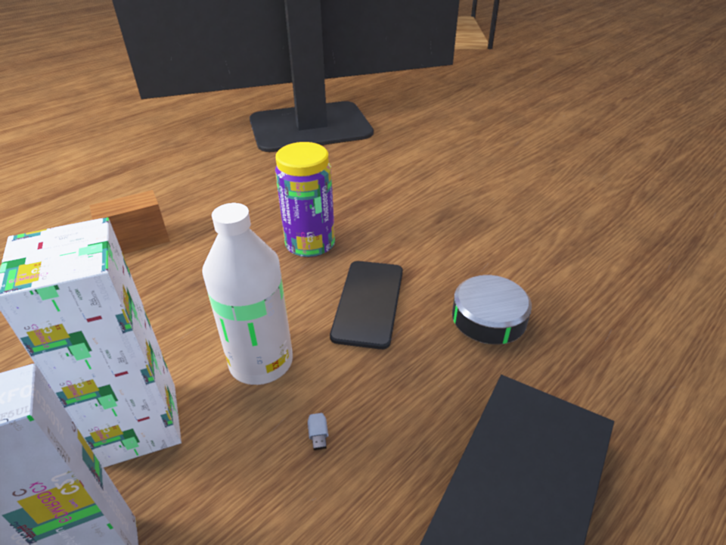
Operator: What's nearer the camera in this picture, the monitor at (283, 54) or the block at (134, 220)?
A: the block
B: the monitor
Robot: A
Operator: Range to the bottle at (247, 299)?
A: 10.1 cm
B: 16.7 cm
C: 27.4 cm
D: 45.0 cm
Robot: D
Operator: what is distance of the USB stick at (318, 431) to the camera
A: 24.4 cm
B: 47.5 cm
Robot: B
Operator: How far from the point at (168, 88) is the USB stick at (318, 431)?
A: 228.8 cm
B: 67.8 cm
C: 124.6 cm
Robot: B
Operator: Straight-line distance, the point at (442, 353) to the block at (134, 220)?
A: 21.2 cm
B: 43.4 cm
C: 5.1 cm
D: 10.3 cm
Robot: B
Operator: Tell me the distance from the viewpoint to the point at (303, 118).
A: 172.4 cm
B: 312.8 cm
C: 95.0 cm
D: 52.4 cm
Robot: C
